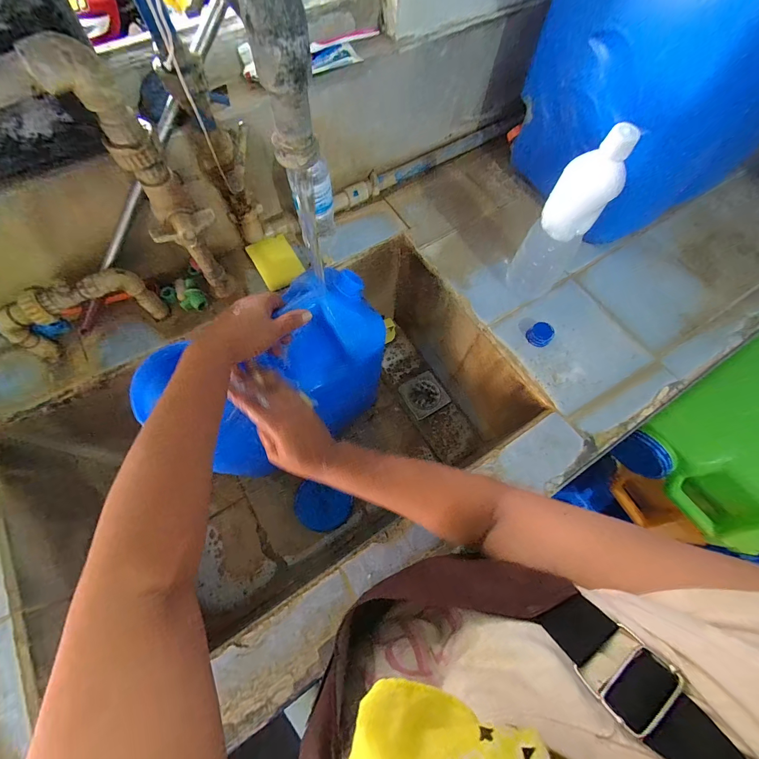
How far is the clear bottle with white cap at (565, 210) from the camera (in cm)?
49.9
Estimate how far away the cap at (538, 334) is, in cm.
56.5
